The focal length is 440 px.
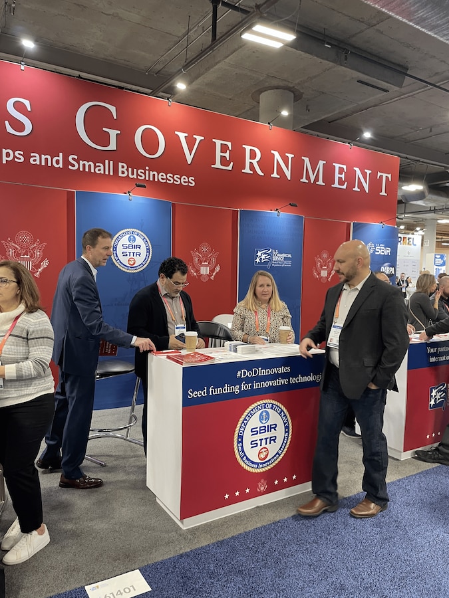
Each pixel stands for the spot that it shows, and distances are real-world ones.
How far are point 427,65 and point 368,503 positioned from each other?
5.93 metres

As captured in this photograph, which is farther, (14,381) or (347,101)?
(347,101)

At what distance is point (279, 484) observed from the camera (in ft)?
8.98

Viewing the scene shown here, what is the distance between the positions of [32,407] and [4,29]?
17.2ft

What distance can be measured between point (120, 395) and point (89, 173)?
2278 millimetres

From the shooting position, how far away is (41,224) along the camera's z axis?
13.4 ft

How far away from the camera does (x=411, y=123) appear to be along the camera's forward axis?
8.42 m

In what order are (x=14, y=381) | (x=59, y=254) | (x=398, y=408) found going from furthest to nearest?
(x=59, y=254) → (x=398, y=408) → (x=14, y=381)

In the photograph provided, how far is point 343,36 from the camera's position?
17.6 feet

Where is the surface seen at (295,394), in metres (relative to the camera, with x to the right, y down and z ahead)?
(0.44, 0.60, 2.74)

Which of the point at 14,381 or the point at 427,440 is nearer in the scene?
the point at 14,381

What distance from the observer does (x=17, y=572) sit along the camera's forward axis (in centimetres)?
204

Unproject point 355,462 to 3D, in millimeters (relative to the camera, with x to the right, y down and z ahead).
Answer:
(1007, 1255, 3371)

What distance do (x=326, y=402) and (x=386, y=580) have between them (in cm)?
91

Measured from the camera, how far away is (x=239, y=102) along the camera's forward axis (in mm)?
7461

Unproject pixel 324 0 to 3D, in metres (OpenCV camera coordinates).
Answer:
(1.06, -3.17, 4.64)

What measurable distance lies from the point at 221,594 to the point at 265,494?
2.65 feet

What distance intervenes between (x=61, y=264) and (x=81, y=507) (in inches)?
92.6

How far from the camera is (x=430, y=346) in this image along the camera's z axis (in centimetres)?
344

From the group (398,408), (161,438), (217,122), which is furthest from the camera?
(217,122)

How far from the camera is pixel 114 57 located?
6020 millimetres

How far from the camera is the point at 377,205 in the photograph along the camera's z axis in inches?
261

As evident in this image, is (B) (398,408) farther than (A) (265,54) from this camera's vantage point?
No
